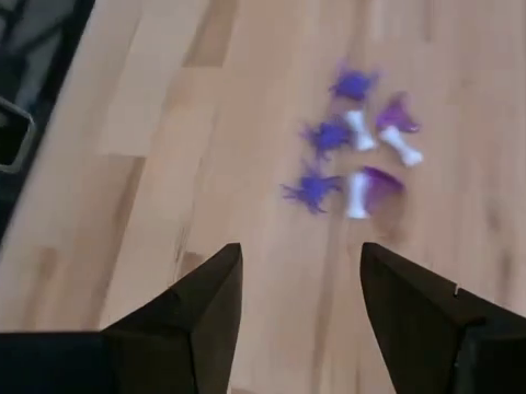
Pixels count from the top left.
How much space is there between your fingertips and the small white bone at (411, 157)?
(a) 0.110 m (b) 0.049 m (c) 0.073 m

(a)

